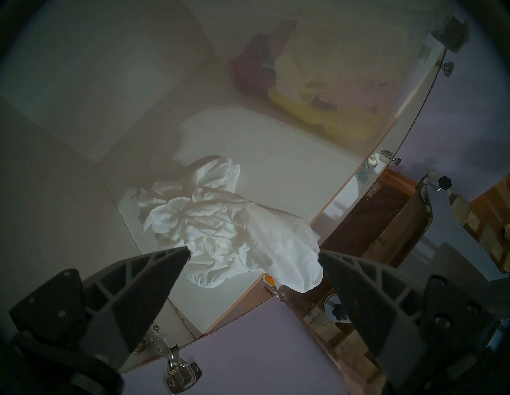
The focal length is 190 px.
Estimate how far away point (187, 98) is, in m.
0.479
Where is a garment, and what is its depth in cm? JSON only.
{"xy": [254, 252], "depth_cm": 24.0}
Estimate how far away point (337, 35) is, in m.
0.166
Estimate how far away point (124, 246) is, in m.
0.330
